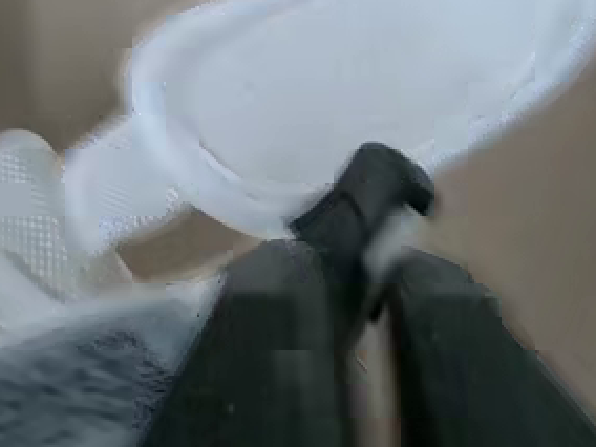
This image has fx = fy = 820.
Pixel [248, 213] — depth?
114 millimetres
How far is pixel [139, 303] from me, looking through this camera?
98 millimetres
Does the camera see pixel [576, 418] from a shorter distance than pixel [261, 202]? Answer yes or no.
yes
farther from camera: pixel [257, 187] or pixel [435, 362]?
pixel [257, 187]
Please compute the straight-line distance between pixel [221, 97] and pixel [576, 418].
73 millimetres
